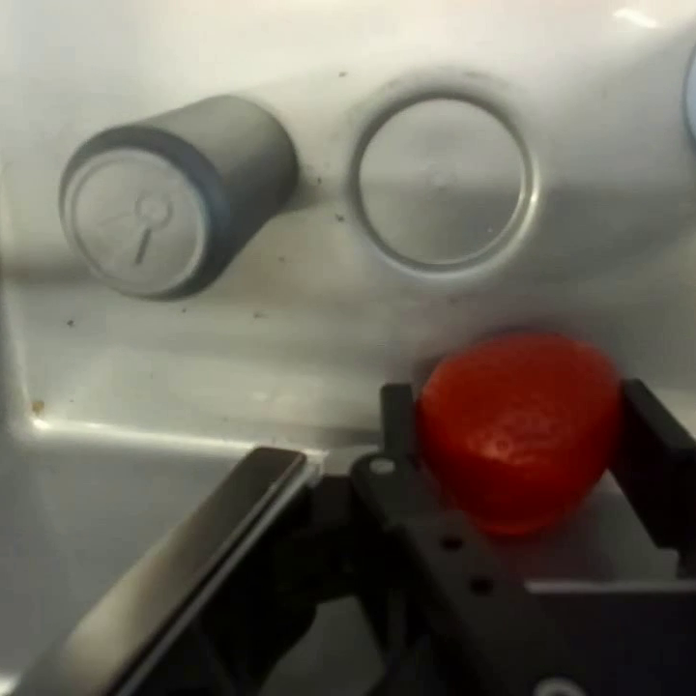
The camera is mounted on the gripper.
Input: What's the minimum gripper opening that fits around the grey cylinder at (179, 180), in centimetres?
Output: Close to 2.8 centimetres.
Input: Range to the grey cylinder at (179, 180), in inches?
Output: Estimated at 4.3 inches.
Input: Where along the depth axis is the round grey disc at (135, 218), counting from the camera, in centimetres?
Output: Maybe 11.2 centimetres.
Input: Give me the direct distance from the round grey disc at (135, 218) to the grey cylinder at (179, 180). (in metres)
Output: About 0.010 metres apart.
